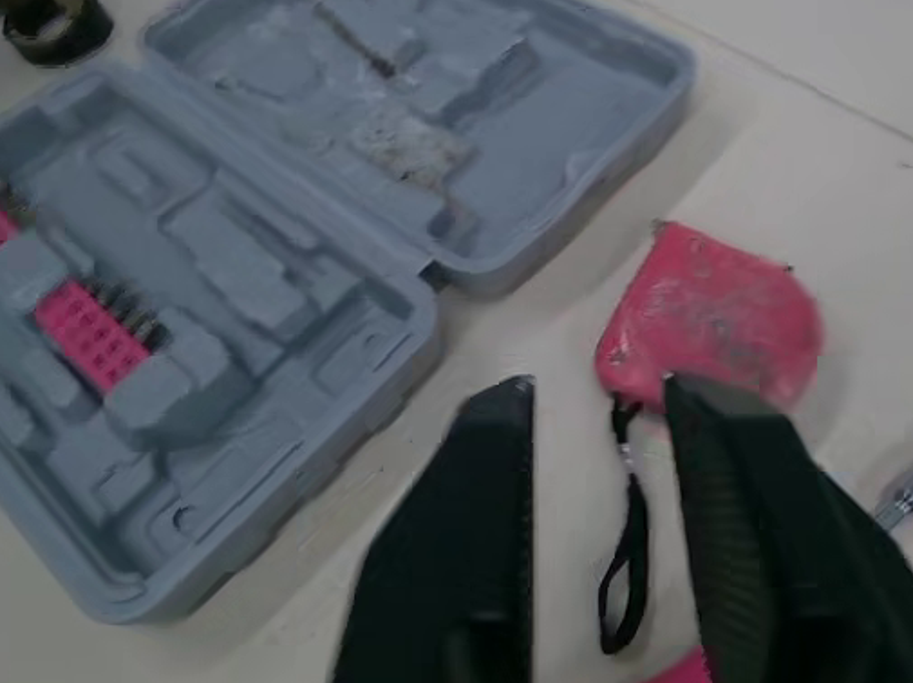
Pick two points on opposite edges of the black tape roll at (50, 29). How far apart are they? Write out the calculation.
True size ≈ 4.1 cm
Opposite edges: (15, 48), (100, 5)
Apparent size = sqrt((100 - 15)^2 + (48 - 5)^2) = 95 px
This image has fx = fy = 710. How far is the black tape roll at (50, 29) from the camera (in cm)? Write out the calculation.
Depth = focal length * true size / apparent size = 710 * 4.1 / 95 = 30.6 cm
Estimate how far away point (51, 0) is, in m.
0.33
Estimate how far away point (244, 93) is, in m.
0.29
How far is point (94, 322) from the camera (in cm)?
22.1
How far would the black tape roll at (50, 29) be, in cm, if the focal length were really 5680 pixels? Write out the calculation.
Depth = focal length * true size / apparent size = 5680 * 4.1 / 95 = 245.1 cm
